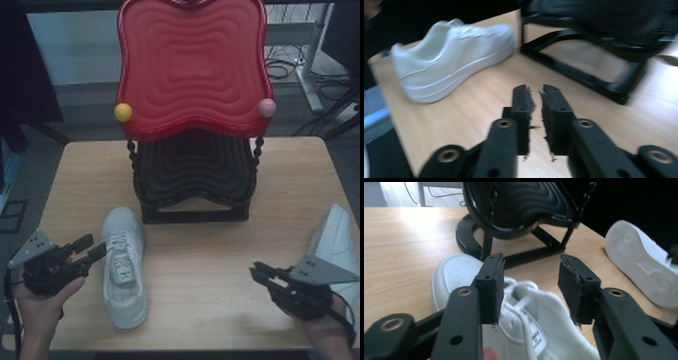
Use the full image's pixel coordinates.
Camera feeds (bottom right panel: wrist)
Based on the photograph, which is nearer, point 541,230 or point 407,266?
point 407,266

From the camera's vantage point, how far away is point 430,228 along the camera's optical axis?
379 millimetres

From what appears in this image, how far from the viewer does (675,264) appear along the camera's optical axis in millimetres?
258

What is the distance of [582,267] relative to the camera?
9.5 centimetres

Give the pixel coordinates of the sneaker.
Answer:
[523,329]

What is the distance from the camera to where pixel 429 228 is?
0.379 metres

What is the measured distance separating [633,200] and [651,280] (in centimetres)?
41.4

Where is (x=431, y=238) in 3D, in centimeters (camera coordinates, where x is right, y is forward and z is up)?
(-19.8, 35.5, 7.4)

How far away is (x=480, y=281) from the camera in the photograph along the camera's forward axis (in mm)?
82

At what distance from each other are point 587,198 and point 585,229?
0.971ft

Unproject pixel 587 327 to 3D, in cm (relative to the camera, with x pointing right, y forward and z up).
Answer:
(11.8, 28.5, -10.1)

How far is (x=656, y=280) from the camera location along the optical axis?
38.0 centimetres

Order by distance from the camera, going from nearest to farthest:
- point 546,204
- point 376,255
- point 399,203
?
1. point 376,255
2. point 546,204
3. point 399,203

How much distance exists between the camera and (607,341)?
0.072m

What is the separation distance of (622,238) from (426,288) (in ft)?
1.670

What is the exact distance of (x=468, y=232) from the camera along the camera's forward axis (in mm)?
388

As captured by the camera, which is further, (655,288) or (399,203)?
(399,203)

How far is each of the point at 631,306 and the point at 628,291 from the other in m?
0.405
